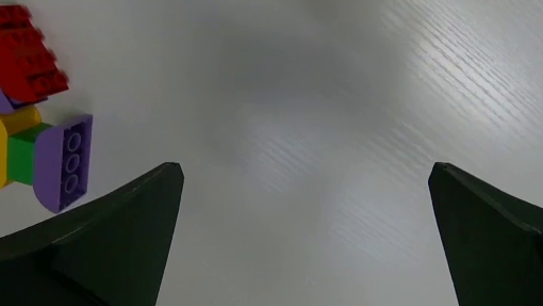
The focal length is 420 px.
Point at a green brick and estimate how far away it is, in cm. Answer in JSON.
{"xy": [21, 143], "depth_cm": 27.1}
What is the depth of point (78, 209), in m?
0.10
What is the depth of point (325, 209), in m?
0.29
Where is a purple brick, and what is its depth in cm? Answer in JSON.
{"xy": [64, 144], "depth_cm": 27.4}
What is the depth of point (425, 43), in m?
0.26
